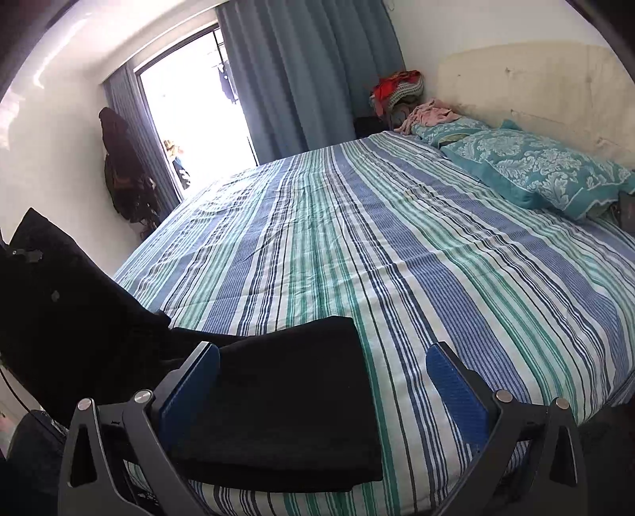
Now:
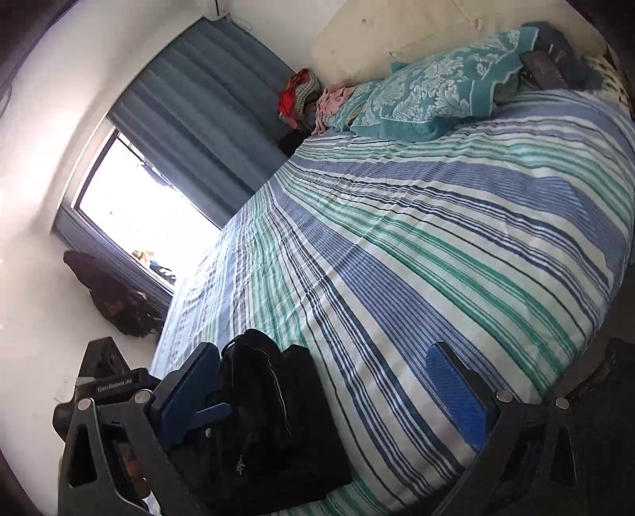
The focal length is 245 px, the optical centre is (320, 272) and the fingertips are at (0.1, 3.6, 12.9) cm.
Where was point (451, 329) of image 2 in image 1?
[513, 369]
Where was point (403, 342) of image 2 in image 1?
[470, 362]
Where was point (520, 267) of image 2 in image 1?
[568, 347]
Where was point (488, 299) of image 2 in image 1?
[542, 359]
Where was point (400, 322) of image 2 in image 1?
[469, 344]
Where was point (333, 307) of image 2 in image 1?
[402, 298]
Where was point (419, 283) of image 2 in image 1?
[492, 319]
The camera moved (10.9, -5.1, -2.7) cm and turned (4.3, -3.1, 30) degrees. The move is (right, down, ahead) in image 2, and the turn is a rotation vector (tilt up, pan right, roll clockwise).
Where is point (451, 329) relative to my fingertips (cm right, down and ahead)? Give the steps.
Match in image 1: (513, 369)
Lens distortion: too large to triangulate
Estimated depth ≈ 18.1 cm
Right of the camera ≈ 11.0 cm
Down from the camera ≈ 4.7 cm
Offset = (right, down, depth) - fingertips = (11.0, 4.7, 18.1) - (0.1, 3.6, 12.9) = (10.9, 1.1, 5.2) cm
If I closed now, would that point be between the fingertips? no
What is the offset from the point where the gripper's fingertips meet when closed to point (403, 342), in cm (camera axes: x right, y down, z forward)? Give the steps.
Match in image 1: (470, 362)
Lens distortion: too large to triangulate
Estimated depth ≈ 21.0 cm
Right of the camera ≈ 7.6 cm
Down from the camera ≈ 6.4 cm
Offset = (right, down, depth) - fingertips = (7.6, 6.4, 21.0) - (0.1, 3.6, 12.9) = (7.5, 2.8, 8.1) cm
If I closed now, would that point be between the fingertips? no
